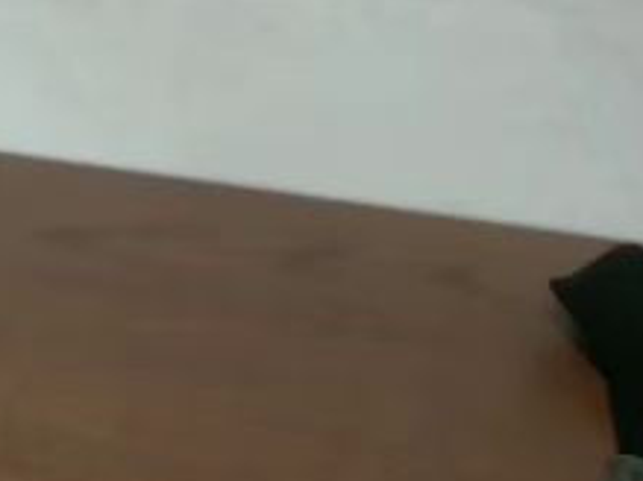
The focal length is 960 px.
**Question:** What distance is the spot at <547, 159> from the camera at? [mm] Roughly is fine. Say it as you would aloud.
**Answer:** Six hundred twenty-four millimetres

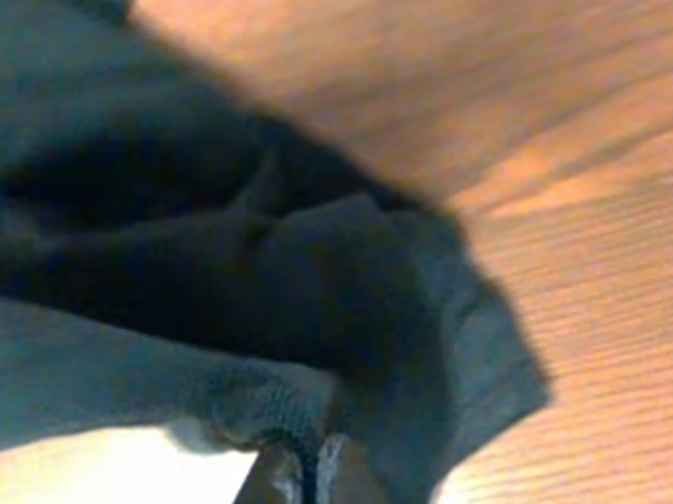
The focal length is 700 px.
**Question:** What distance is the spot at <202, 470> from the camera at? [mm] Roughly is fine. Say it as you would aloud.
**Answer:** Three hundred seventeen millimetres

